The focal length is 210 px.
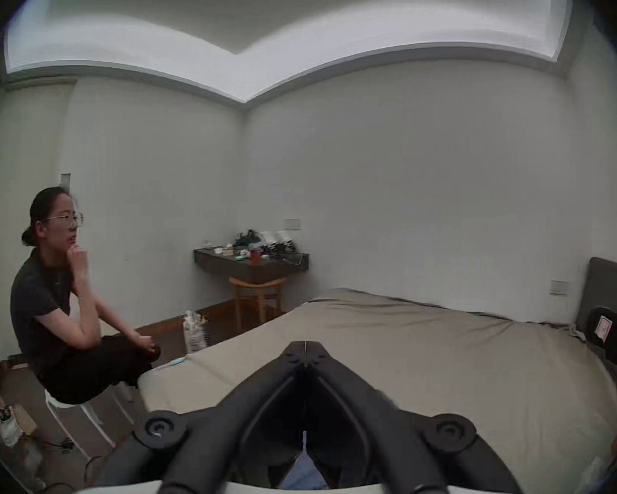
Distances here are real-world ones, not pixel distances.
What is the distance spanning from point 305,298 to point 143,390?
1523 mm

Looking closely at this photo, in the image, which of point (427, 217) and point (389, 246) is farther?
point (389, 246)

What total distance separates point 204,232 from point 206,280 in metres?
0.484

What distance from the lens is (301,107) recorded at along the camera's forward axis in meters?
1.671

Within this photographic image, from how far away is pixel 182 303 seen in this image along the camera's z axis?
5.822 feet

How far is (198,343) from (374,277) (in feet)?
4.495

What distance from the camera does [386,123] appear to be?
1.298m

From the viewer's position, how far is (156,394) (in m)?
0.458

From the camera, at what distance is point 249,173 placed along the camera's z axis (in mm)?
2113

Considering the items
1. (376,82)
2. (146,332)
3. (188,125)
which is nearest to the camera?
(376,82)

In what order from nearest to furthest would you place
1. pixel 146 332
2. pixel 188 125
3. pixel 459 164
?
pixel 459 164 < pixel 146 332 < pixel 188 125

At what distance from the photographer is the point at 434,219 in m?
1.214

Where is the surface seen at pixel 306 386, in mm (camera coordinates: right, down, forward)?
(-1, 66, 86)

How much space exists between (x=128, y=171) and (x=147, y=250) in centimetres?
70.7

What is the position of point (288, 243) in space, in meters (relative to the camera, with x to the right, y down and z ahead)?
(-0.172, -0.029, 1.787)

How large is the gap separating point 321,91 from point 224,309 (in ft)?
7.800

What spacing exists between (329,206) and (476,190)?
3.533 ft

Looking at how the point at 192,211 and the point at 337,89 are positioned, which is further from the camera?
the point at 192,211

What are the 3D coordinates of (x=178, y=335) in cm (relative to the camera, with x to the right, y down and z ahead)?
(-117.8, 79.7, 156.6)

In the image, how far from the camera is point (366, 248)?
1508mm

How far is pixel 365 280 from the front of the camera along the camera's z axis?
153.7 centimetres

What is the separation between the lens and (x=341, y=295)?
1483 mm
